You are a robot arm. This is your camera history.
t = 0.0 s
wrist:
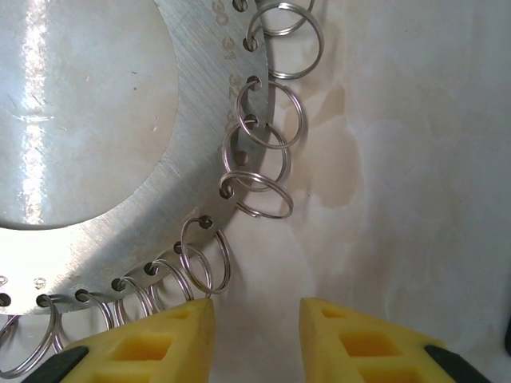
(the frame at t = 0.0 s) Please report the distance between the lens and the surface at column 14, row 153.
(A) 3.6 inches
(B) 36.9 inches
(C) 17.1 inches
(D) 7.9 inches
A
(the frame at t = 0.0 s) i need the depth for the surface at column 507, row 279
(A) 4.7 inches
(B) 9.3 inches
A
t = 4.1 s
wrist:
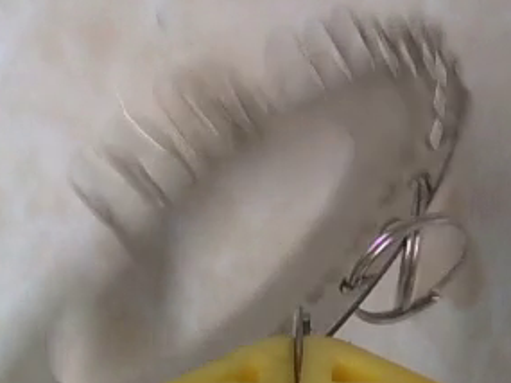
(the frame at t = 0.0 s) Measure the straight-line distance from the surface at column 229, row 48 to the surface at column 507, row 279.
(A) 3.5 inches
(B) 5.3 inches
B
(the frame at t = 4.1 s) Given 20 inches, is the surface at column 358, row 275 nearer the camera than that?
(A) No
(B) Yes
B
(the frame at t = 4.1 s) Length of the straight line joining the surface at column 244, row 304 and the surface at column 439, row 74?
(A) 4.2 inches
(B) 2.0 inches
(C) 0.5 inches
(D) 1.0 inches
A
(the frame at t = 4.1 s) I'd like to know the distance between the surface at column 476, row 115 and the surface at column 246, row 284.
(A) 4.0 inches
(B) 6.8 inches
A
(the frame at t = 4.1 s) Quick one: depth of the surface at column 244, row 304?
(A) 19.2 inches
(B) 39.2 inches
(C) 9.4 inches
C
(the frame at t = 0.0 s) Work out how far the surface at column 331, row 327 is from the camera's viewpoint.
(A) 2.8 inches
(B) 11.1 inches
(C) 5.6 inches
A
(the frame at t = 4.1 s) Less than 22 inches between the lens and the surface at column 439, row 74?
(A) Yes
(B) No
A
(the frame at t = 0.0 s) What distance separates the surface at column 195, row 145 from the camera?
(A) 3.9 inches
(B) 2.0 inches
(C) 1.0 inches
A
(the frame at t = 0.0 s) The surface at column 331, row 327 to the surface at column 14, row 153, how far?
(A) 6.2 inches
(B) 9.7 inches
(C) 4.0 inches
C
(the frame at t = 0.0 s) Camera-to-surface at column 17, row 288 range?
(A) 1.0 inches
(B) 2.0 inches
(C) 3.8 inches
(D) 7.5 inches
C
